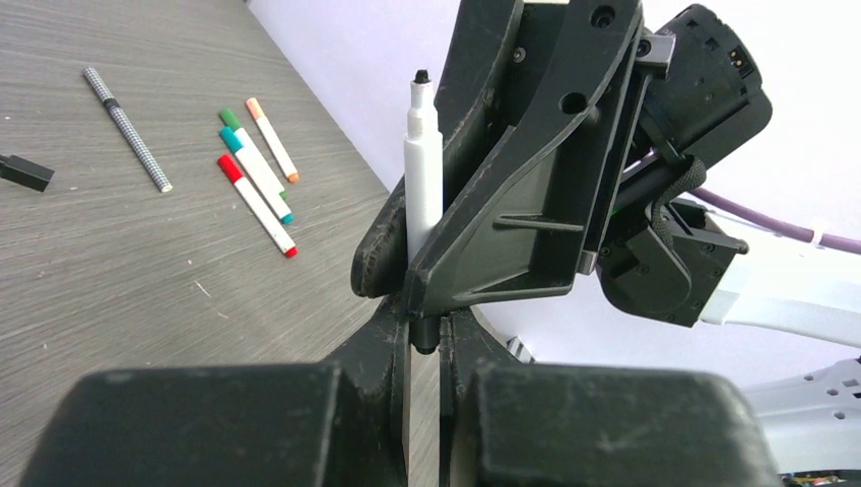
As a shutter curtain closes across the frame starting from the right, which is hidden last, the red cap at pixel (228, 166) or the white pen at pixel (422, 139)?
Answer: The red cap.
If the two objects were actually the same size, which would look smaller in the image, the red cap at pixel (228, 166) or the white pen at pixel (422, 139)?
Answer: The red cap.
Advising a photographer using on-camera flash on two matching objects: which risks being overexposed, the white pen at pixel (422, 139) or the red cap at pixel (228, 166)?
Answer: The white pen.
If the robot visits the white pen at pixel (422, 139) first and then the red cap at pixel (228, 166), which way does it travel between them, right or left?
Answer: Left.
